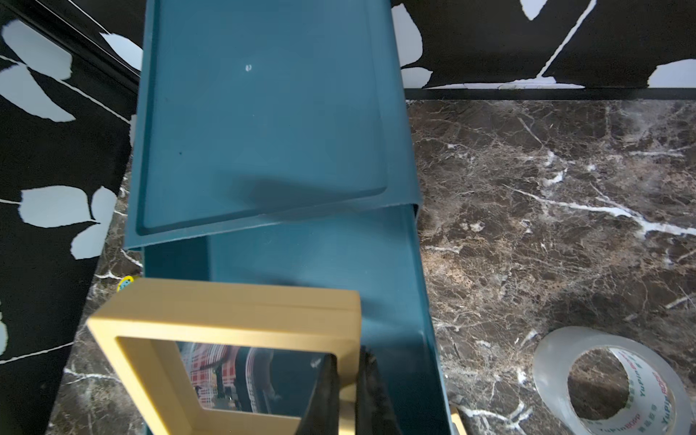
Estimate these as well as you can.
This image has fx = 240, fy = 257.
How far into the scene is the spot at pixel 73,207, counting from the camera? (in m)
roughly 0.46 meters
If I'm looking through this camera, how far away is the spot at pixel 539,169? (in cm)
roughly 31 centimeters
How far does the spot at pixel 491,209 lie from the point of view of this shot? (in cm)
roughly 31 centimeters
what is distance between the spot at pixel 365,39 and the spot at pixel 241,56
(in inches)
roughly 3 inches
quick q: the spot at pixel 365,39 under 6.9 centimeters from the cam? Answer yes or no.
no
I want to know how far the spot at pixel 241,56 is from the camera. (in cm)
roughly 16 centimeters
